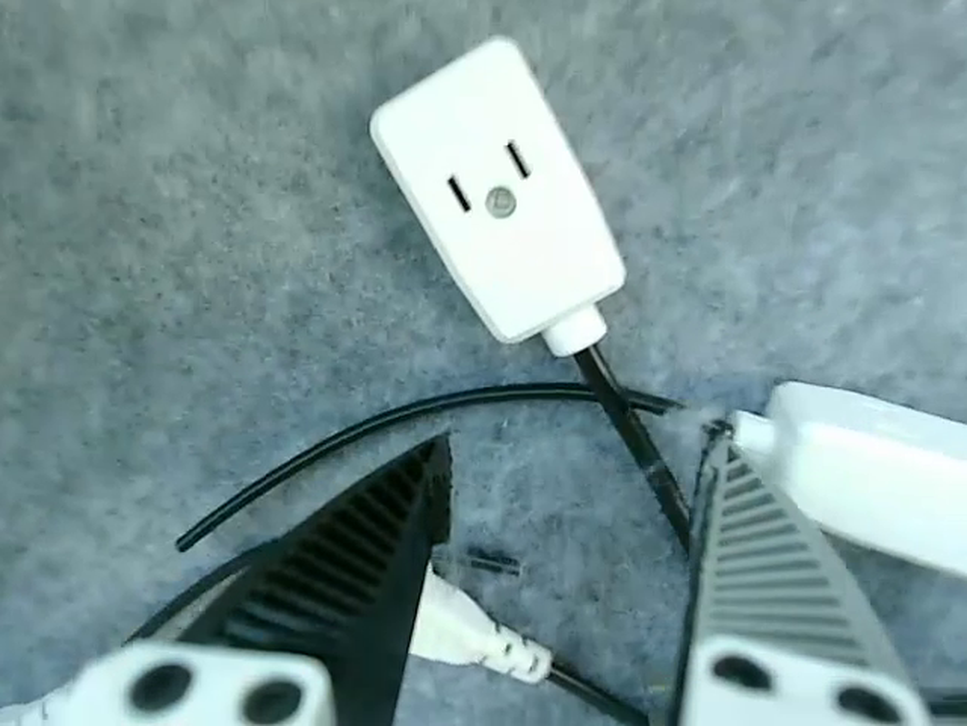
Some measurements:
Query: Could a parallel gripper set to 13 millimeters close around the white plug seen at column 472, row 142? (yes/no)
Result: No
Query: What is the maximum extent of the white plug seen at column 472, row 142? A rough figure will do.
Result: 56 millimeters
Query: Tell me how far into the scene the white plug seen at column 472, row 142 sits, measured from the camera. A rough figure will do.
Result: 117 millimeters
